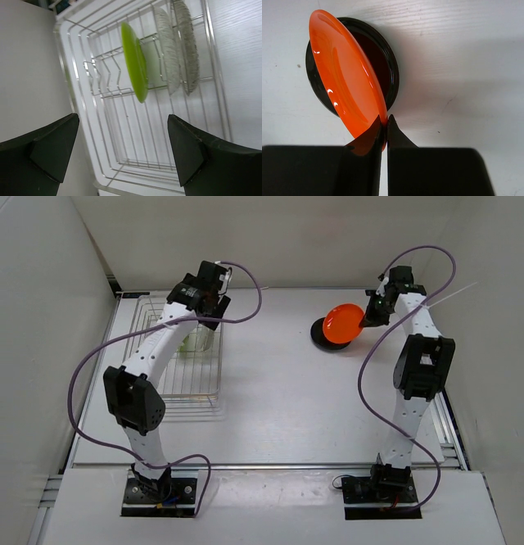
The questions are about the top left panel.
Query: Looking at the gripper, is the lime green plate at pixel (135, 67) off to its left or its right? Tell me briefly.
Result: I'd say right.
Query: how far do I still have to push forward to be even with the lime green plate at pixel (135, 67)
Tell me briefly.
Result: I'd say 10.8 centimetres.
